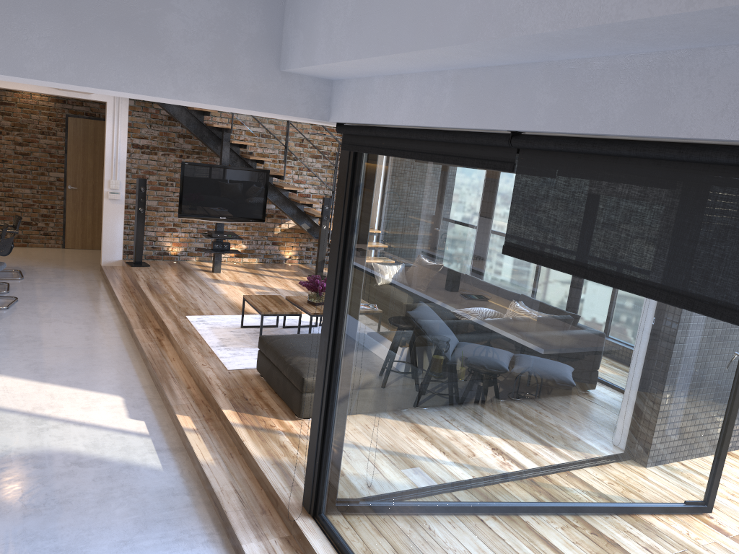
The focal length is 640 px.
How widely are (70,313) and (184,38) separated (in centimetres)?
533

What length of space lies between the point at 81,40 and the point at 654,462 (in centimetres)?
241

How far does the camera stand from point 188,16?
257 cm

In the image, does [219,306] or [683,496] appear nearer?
[683,496]

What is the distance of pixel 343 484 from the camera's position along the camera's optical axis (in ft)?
10.4

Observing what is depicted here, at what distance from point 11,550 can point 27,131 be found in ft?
27.2

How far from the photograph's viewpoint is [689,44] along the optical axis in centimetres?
132

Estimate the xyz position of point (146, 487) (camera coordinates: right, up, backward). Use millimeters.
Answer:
(-1354, -1216, -3879)

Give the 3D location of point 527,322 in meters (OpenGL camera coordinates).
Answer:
(0.50, -0.11, -2.03)

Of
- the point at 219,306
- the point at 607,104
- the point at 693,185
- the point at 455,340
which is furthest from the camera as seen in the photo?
the point at 219,306

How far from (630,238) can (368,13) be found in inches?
44.2

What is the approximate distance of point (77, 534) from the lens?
11.0ft

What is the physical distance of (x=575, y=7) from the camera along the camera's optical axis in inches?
51.1

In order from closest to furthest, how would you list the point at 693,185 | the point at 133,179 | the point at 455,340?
the point at 693,185, the point at 455,340, the point at 133,179

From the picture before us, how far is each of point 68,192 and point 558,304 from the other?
1003cm

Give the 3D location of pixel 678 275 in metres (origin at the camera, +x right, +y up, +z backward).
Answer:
(0.70, 0.03, -1.45)

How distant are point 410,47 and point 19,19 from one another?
4.85 ft

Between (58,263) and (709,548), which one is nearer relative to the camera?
(709,548)

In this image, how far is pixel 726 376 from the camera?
145cm

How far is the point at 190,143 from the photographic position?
9239 mm

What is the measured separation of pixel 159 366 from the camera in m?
5.57

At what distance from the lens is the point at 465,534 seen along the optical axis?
7.56ft

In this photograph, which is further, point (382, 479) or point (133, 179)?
point (133, 179)
